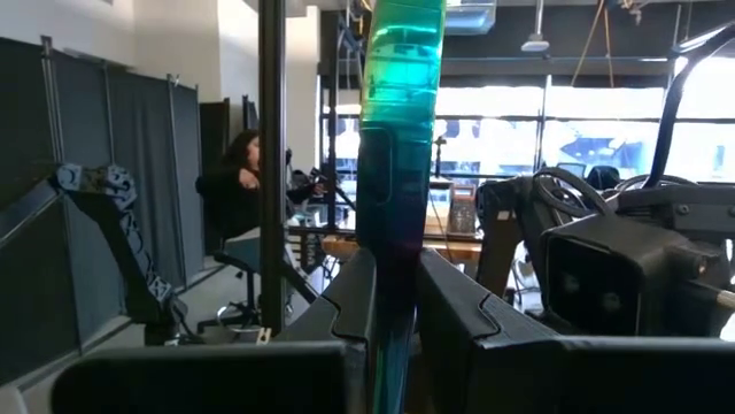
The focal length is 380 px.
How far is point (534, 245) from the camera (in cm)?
34.6
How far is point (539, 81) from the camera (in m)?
4.163
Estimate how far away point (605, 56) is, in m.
4.036
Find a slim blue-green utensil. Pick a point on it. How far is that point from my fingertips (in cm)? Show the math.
Where the fingertips would meet: at (402, 269), depth ≈ 10.9 cm
Slim blue-green utensil: at (399, 104), depth ≈ 9.8 cm
Ahead = object depth - fingertip depth = 9.8 - 10.9 = -1.1 cm
Right of the fingertips ≈ -0.2 cm
Down from the fingertips ≈ -4.5 cm
Total distance = sqrt(ahead^2 + right^2 + down^2) = sqrt((-1.1)^2 + (-0.2)^2 + (-4.5)^2) = 4.6 cm
